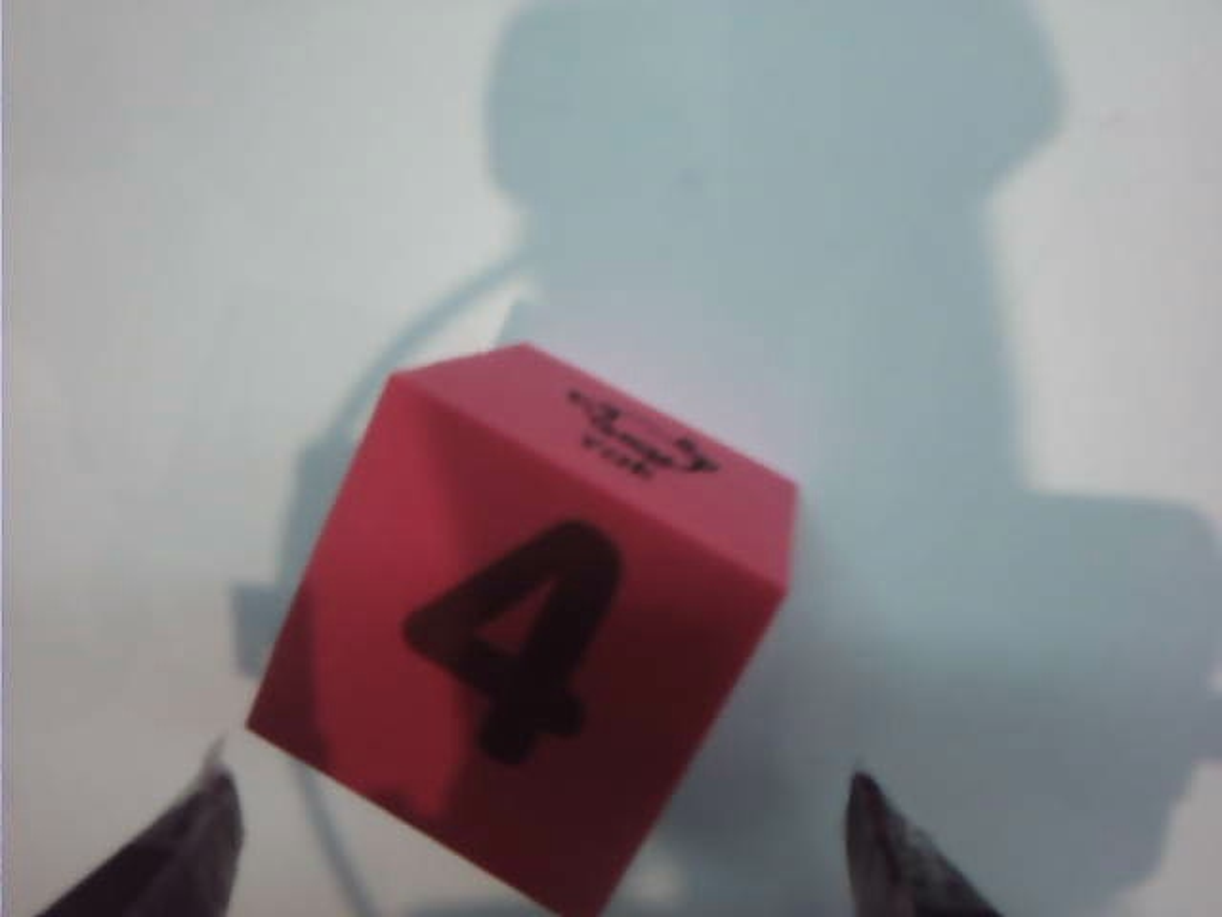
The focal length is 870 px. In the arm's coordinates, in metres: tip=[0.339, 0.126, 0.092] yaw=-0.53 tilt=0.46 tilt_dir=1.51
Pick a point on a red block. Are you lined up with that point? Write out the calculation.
Red block: at (541, 591)
Spot straight below the gripper: (557, 767)
Gap right in the image ≈ -0.002 m
Gap up in the image ≈ 0.021 m
Image right, in the arm's axes = (cos(yaw), sin(yaw)) = (cos(-0.53), sin(-0.53)) = (0.863, -0.506)
Image up, in the arm's axes = (-sin(yaw), cos(yaw)) = (0.506, 0.863)
Move = gap right · image right + gap up · image up = -0.002 · (0.863, -0.506) + 0.021 · (0.506, 0.863) = (0.009, 0.019) m
New position = tip + move = (0.339, 0.126) + (0.009, 0.019) = (0.348, 0.145) m
Distance to move = √(0.009² + 0.019²) = 0.021 m
Lined up (within 0.02 m)? 0.021 ≥ 0.02, so no
